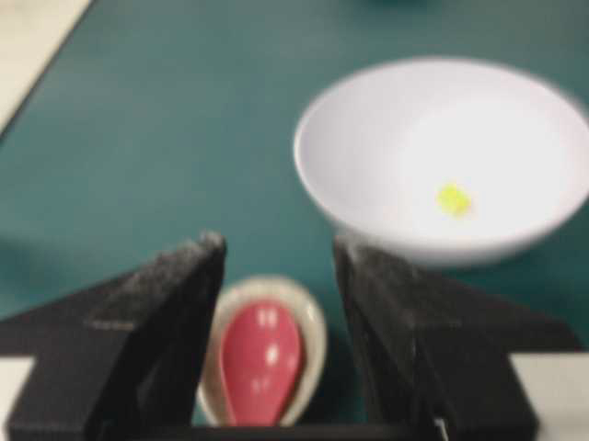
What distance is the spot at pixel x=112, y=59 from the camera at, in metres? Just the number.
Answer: 0.559
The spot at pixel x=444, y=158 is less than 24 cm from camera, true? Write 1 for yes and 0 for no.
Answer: 0
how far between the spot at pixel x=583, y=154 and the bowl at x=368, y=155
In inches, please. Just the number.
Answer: 4.8
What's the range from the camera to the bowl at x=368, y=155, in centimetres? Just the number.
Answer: 37.4
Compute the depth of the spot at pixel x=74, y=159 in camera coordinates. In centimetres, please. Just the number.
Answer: 45.5
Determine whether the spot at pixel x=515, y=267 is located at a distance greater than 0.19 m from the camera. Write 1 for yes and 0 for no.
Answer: 1
